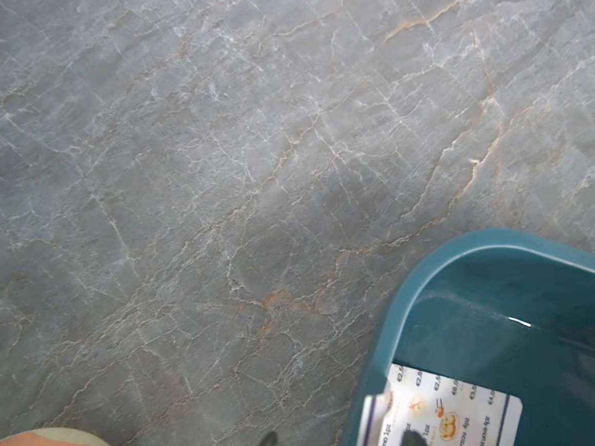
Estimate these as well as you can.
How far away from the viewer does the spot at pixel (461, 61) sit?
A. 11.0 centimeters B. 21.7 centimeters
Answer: B.
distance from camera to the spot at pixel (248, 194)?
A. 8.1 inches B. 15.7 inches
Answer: A.
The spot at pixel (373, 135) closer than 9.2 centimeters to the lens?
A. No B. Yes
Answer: A.
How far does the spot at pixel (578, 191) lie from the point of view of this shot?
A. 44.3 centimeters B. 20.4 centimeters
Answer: B.
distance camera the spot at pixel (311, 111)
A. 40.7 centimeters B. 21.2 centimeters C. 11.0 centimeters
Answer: B.
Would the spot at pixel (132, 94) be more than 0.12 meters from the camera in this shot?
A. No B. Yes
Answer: B.
